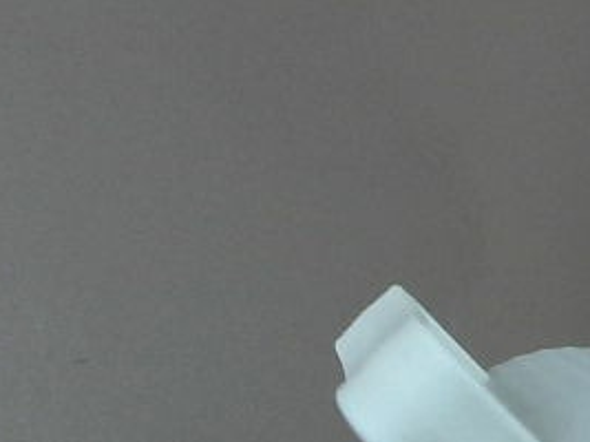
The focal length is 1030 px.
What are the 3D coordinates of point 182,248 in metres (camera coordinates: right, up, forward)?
(-0.037, -0.009, 0.343)

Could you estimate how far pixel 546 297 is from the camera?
0.32 metres

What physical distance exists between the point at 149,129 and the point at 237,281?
0.06 meters

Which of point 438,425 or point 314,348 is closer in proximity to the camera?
point 438,425

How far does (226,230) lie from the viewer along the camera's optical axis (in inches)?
13.31

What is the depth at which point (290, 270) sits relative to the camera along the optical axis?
33.6cm

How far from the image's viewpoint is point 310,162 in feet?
1.07

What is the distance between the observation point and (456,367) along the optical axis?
0.582 feet

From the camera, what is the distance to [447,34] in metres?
0.31

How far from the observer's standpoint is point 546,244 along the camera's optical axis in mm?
316

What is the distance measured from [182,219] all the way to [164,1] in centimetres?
7.1

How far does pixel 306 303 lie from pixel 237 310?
0.02m

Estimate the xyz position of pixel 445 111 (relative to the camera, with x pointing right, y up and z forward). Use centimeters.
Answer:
(4.7, 3.4, 31.5)

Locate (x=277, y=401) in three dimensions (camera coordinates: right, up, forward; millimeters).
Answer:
(-5, -59, 345)

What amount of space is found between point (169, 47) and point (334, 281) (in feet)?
0.30

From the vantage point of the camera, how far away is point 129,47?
334 millimetres

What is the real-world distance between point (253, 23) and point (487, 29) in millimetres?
74

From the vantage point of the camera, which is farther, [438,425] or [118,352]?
[118,352]

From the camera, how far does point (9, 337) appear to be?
36.2cm

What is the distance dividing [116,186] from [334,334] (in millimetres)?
87
